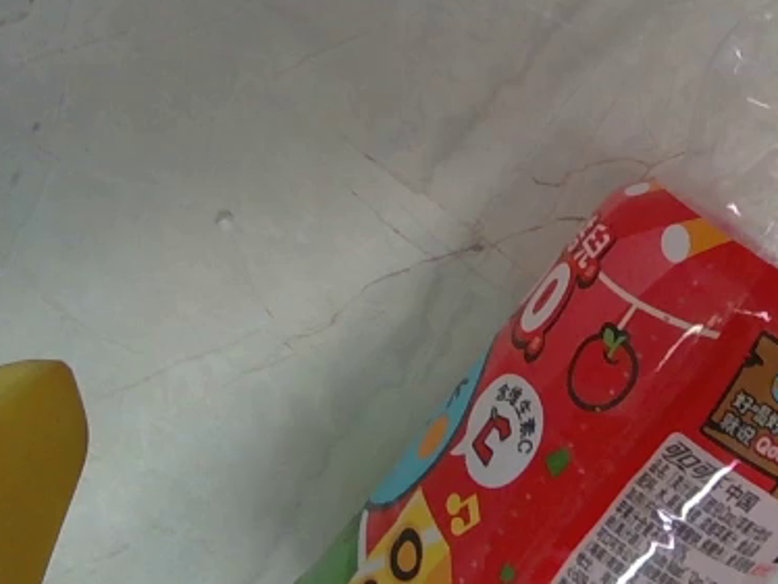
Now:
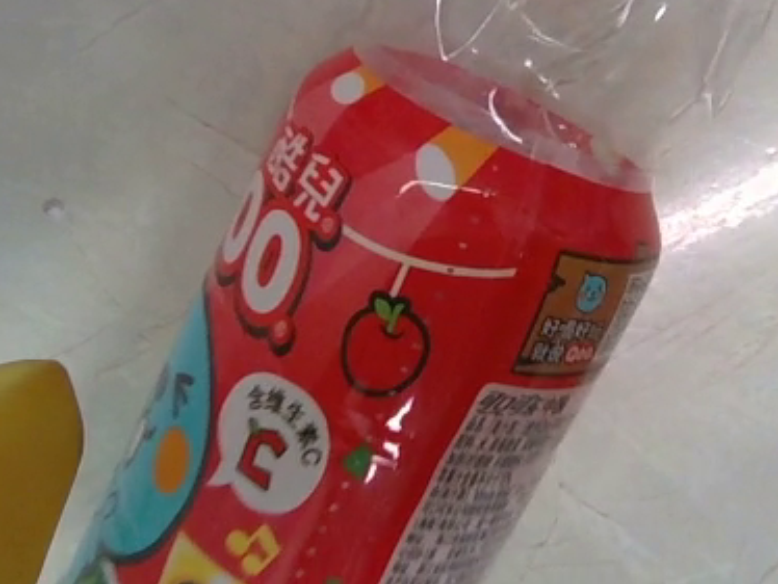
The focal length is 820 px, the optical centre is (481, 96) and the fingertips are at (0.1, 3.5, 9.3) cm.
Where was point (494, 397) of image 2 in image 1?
[680, 449]
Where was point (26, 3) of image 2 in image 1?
[226, 36]
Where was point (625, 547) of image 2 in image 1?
out of view
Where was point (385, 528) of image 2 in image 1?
[563, 535]
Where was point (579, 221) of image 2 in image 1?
out of view
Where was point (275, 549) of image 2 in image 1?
[476, 518]
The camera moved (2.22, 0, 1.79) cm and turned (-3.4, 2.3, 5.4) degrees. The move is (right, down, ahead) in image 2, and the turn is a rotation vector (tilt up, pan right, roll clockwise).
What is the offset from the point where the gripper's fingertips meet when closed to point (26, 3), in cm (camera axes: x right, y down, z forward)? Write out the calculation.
Match in image 1: (226, 36)
Lens distortion: small
With the camera's turn undone = (226, 36) rotated by (3.4, -2.3, -5.4) degrees = (181, 12)
Parallax in x = 181 - 26 = 155 px
Pixels from centre = 181 - 481 = -300 px
Depth = (focal length * move right - pixels from centre * move ahead) / parallax = (820 * 2.22 - (-300) * 1.79) / 155 = (1820.4 - (-537)) / 155 = 2357.4 / 155 = 15.2 cm
Right of the camera = (x - centre x) * depth / focal length = (26 - 481) * 15.2 / 820 = -8.4 cm
Down from the camera = (y - centre y) * depth / focal length = (3 - 96) * 15.2 / 820 = -1.7 cm
From the fingertips = (right, down, depth) - fingertips = (-8.4, -1.7, 15.2) - (0.1, 3.5, 9.3) = (-8.5, -5.2, 5.9) cm
Between the fingers? no
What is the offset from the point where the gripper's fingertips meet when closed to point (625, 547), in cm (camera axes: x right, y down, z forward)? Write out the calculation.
Match in image 1: out of view, so can't triangulate
Depth ≈ 17.3 cm
Right of the camera = (x - centre x) * depth / focal length = (625 - 481) * 17.3 / 820 = 3.0 cm
Down from the camera = (y - centre y) * depth / focal length = (547 - 96) * 17.3 / 820 = 9.5 cm
From the fingertips = (right, down, depth) - fingertips = (3.0, 9.5, 17.3) - (0.1, 3.5, 9.3) = (2.9, 6.0, 8.0) cm
Between the fingers? no
